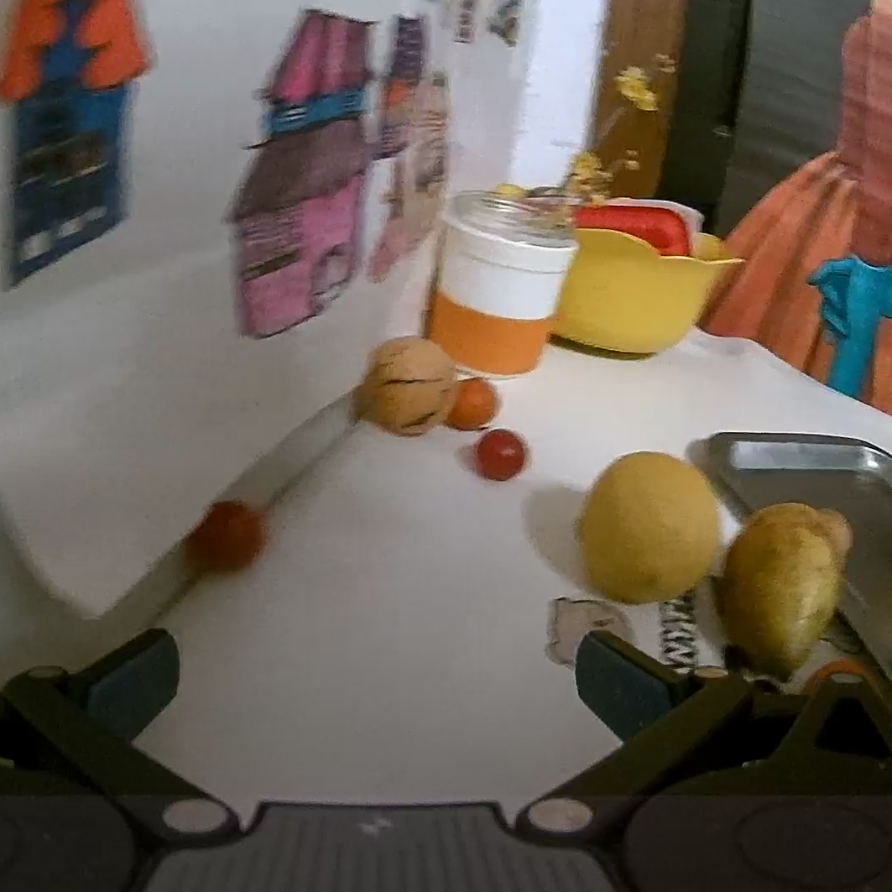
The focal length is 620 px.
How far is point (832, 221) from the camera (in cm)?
62.7
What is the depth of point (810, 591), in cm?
18.5
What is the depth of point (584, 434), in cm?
34.9
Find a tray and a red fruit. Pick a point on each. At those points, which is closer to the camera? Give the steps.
Tray: pixel (891, 605), depth ≈ 24.0 cm
Red fruit: pixel (499, 453), depth ≈ 28.8 cm
Depths: 24.0 < 28.8
Answer: tray
